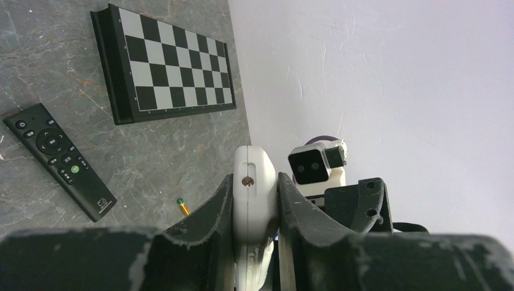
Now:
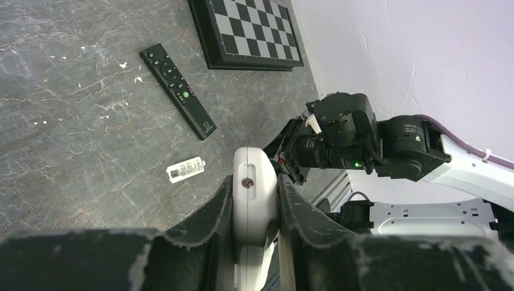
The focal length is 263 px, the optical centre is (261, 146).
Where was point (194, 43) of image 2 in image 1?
[99, 94]
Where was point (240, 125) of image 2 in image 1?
[151, 187]
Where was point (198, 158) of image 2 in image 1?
hidden
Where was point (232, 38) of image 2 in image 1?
[151, 90]
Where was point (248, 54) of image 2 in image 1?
[170, 106]
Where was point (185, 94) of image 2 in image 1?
[74, 168]
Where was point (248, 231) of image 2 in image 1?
moved
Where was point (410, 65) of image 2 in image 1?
[337, 121]
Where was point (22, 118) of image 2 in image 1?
out of view
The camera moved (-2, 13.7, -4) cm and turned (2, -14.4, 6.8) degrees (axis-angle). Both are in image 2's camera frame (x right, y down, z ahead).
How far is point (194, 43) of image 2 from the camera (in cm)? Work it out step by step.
Match in image 1: (99, 94)
Lens distortion: small
Corrected for the turn = (99, 94) rotated by (-2, 14.4, -6.8) degrees = (176, 122)
Parallax in y = 122 - 43 = 79 px
Pixels from centre = 122 - 146 = -24 px
Depth = (focal length * move down - pixels from centre * move ahead) / parallax = (263 * 13.7 - (-24) * (-4)) / 79 = (3603.1 - 96) / 79 = 3507.1 / 79 = 44.4 cm
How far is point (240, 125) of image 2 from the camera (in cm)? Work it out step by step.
Match in image 1: (151, 187)
Lens distortion: small
Corrected for the turn = (151, 187) rotated by (-2, 14.4, -6.8) degrees = (228, 202)
Parallax in y = 202 - 125 = 77 px
Pixels from centre = 202 - 146 = 56 px
Depth = (focal length * move down - pixels from centre * move ahead) / parallax = (263 * 13.7 - 56 * (-4)) / 77 = (3603.1 - (-224)) / 77 = 3827.1 / 77 = 49.7 cm
